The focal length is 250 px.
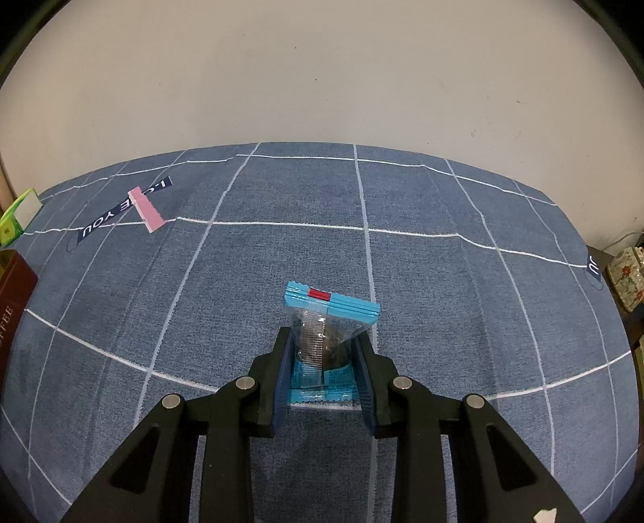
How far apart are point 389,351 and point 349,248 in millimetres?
77

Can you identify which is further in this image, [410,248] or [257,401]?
[410,248]

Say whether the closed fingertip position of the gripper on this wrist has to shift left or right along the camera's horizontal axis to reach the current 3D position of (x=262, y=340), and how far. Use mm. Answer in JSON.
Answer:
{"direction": "left", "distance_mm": 33}

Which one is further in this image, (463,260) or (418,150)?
(418,150)

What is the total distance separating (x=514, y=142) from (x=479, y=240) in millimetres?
223

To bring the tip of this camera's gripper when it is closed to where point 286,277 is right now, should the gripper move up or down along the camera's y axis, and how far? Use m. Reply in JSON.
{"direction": "up", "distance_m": 0.034}

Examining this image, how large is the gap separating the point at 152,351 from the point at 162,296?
0.130 ft

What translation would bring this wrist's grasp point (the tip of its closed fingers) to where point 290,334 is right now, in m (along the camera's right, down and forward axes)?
(-0.014, -0.009, -0.022)

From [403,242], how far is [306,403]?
0.130 m

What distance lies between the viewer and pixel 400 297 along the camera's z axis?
14.7 centimetres

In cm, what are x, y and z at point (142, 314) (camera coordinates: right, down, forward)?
(-11.9, 2.8, 13.3)

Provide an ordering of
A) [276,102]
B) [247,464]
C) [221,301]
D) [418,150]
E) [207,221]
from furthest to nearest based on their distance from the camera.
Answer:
[418,150] → [276,102] → [207,221] → [221,301] → [247,464]

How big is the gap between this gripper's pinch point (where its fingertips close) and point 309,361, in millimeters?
25

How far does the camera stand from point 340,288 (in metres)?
0.151

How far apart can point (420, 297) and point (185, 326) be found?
0.145m

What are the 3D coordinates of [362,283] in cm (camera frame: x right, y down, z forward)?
(2.6, 0.6, 15.4)

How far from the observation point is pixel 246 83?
0.771 ft

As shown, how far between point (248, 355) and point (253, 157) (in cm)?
23.4

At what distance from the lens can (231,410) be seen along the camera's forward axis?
6.3 cm

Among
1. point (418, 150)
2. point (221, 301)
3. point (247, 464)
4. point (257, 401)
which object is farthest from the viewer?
point (418, 150)

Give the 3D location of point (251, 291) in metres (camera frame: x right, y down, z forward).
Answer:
(-0.042, 0.011, 0.148)

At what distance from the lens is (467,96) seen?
0.702 ft

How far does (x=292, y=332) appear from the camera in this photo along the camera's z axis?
0.355 feet

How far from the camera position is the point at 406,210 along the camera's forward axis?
8.01 inches

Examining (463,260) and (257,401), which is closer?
(257,401)

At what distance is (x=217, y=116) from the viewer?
0.269m

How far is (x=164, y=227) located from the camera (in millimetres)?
186
